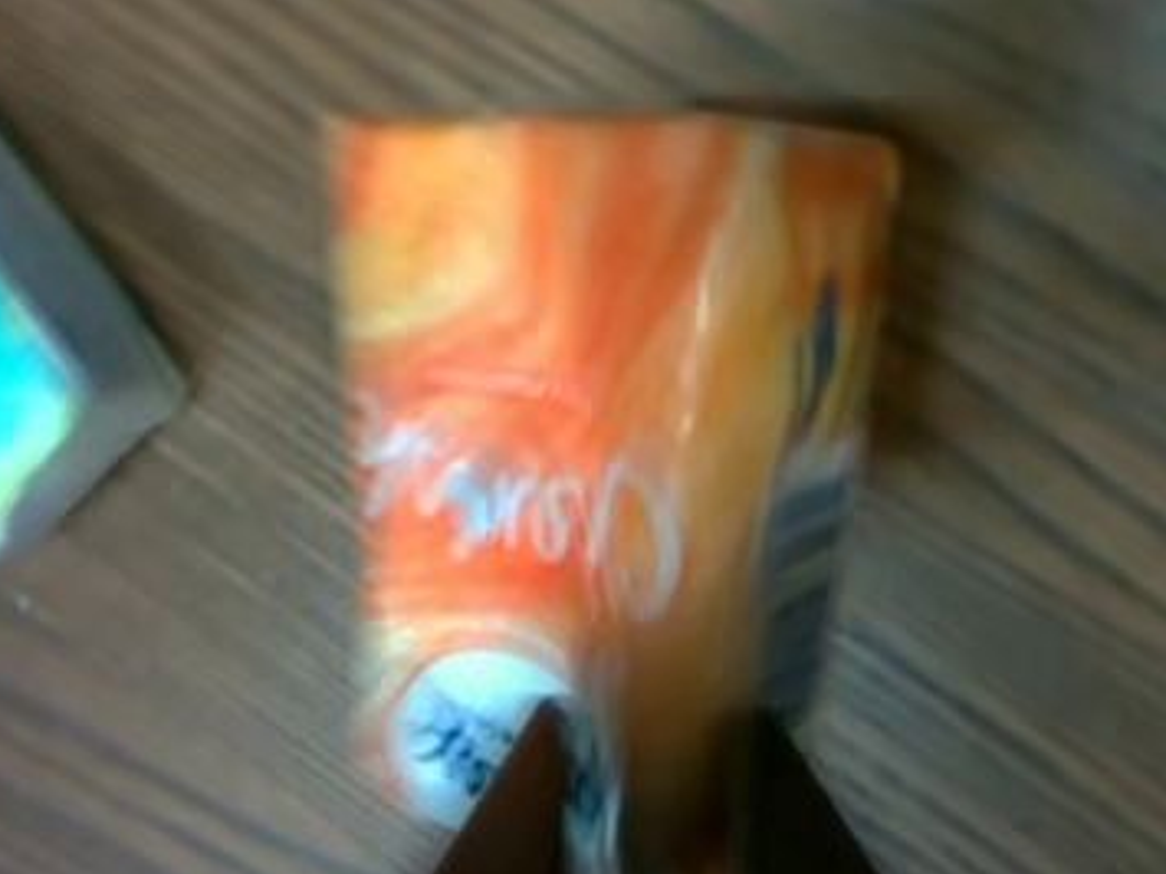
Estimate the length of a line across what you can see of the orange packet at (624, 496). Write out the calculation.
Actual size ≈ 6.4 cm
Edge pixels: (614, 118), (634, 838)
Apparent size = sqrt((634 - 614)^2 + (838 - 118)^2) = 720 px
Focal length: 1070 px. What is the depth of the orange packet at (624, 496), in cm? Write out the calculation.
Depth = focal length * actual size / apparent size = 1070 * 6.4 / 720 = 9.5 cm
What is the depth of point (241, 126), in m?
0.166
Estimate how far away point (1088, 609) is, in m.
0.145
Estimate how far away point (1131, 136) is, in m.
0.131
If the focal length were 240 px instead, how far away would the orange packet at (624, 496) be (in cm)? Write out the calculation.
Depth = focal length * actual size / apparent size = 240 * 6.4 / 720 = 2.1 cm
